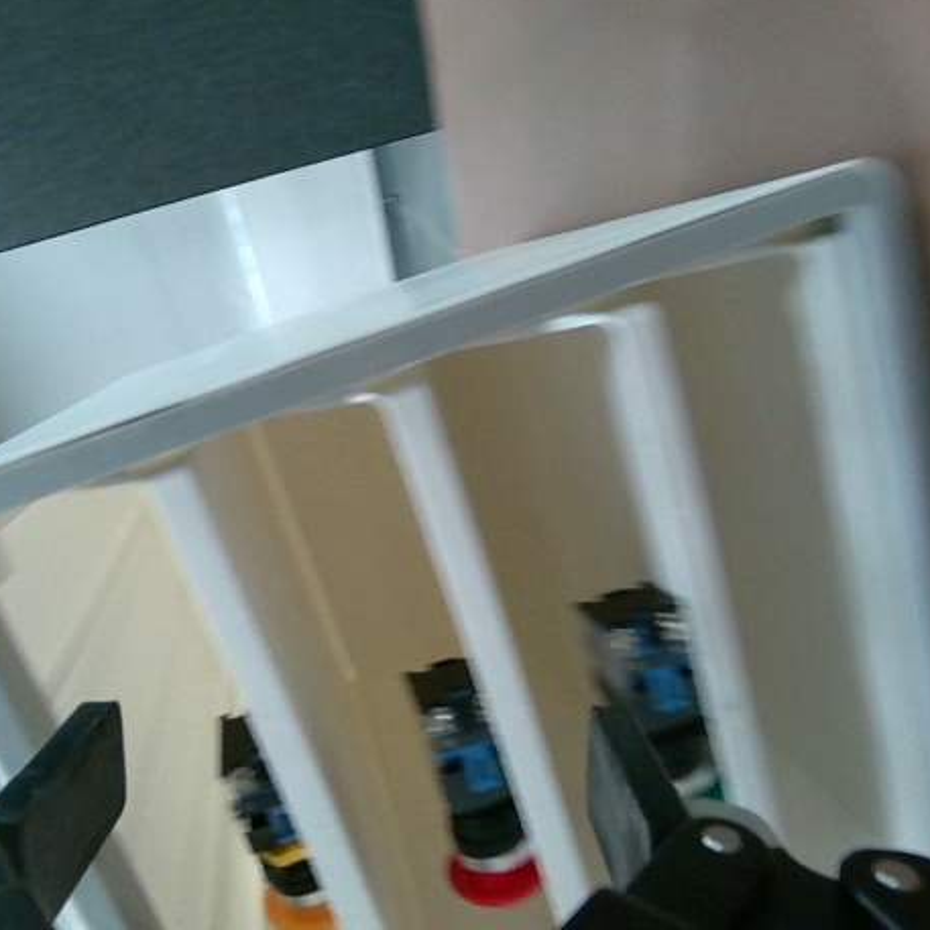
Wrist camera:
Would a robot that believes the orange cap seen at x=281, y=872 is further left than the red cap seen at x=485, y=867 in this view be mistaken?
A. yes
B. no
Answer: B. no
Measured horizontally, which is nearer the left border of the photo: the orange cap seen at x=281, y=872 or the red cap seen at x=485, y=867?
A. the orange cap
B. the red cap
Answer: A. the orange cap
